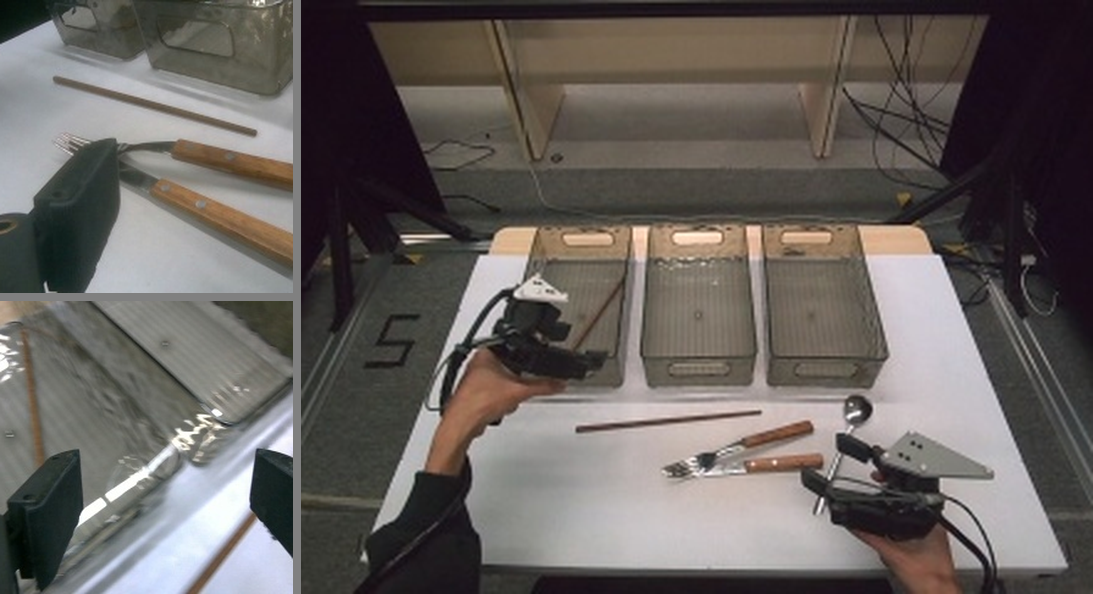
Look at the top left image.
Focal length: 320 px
Query: How far are the forks located at <228, 159> and the spot at pixel <144, 256> from each other in m? Roughly is fine. Digits only.
Result: 0.07
Query: Of the forks located at <228, 159> and the spot at pixel <7, 209>, which is a longer way from the camera?
Result: spot at pixel <7, 209>
Query: quick q: the spot at pixel <16, 41> farther from cam than the spot at pixel <267, 159>? Answer yes or no.
Result: Yes.
Query: Measured from the camera, is the spot at pixel <144, 256> farther than the spot at pixel <256, 21>? Answer yes or no.
Result: No.
Query: Which sits in front relative to the camera, the spot at pixel <218, 59> or the spot at pixel <22, 38>?
Result: spot at pixel <218, 59>
Query: So how far is the spot at pixel <22, 38> from the spot at pixel <218, 59> in m? Roughly is fine. Digits only.
Result: 0.38
Query: Please give distance of the spot at pixel <7, 209> from the spot at pixel <16, 41>. Answer in m. Roughly is fine. Digits only.
Result: 0.37
